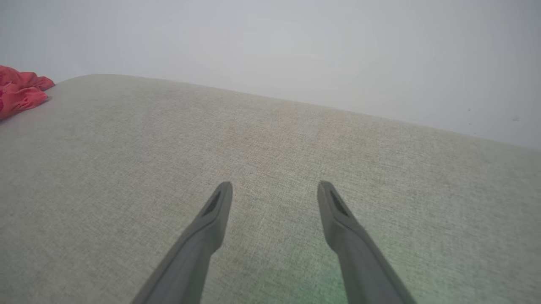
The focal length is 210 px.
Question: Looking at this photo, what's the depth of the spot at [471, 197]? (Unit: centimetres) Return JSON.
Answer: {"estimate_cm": 14.8}

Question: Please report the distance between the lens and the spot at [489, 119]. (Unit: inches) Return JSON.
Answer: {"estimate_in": 13.3}

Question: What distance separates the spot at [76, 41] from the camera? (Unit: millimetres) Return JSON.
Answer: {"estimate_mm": 628}

